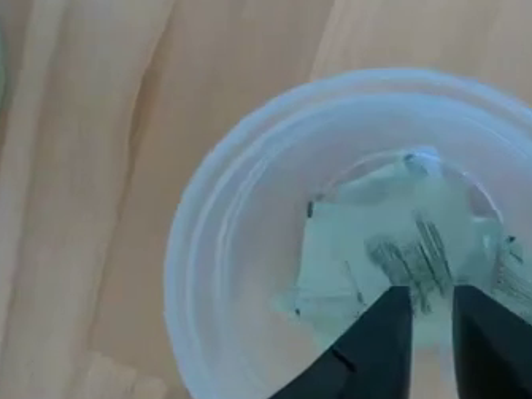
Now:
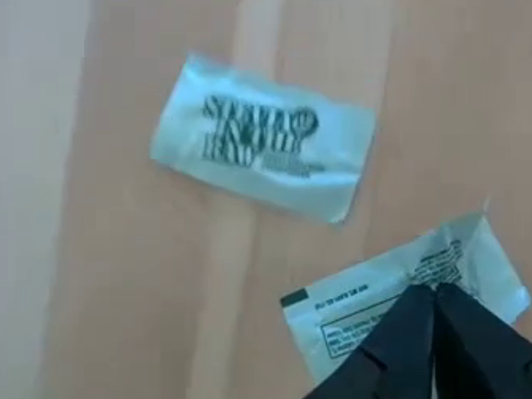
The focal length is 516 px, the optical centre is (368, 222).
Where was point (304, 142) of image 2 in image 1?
out of view
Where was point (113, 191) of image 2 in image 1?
out of view
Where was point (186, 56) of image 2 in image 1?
out of view
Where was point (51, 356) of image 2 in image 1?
out of view
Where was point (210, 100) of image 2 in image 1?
out of view
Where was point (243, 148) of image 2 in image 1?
out of view
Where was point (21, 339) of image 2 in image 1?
out of view
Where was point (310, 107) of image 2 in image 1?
out of view
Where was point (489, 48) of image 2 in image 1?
out of view
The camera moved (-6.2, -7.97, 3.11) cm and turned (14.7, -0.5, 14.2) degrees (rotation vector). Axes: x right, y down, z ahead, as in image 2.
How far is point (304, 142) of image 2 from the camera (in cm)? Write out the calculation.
Match in image 1: out of view, so can't triangulate
Depth ~ 14.6 cm
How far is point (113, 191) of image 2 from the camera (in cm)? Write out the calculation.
Match in image 1: out of view, so can't triangulate
Depth ~ 15.1 cm
